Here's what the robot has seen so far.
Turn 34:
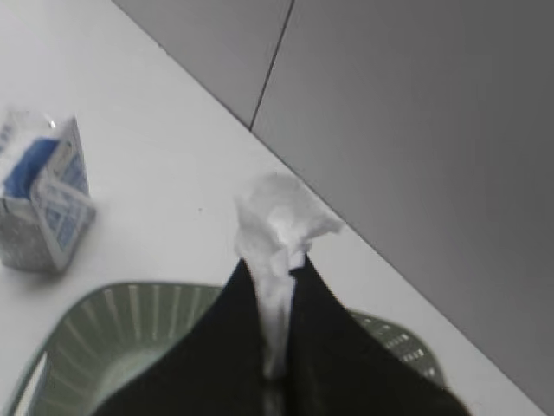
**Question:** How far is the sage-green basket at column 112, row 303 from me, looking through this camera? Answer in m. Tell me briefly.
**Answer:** Around 0.231 m.

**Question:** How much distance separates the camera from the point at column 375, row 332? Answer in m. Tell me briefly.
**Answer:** Maybe 0.252 m.

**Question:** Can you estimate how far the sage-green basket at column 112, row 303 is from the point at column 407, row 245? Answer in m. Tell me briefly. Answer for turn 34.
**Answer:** About 0.232 m, straight-line.

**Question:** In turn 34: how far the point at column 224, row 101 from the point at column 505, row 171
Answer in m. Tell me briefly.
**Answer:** About 0.285 m.

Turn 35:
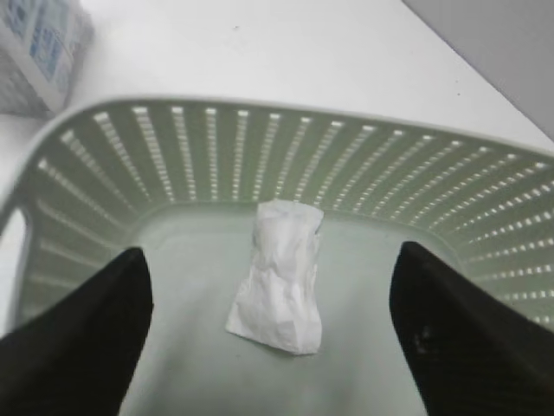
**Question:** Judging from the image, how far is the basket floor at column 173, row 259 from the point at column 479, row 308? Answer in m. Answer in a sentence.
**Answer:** It comes to 0.156 m.

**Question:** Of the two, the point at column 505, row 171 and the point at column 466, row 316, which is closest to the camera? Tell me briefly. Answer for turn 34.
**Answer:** Going with the point at column 505, row 171.

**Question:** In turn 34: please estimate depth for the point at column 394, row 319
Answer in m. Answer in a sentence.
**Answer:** The camera is 0.344 m from the point at column 394, row 319.

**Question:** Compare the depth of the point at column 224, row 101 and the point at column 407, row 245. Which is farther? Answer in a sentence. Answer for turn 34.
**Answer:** The point at column 224, row 101 is further.

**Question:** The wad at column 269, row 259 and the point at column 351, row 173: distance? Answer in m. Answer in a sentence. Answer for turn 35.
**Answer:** It comes to 0.054 m.

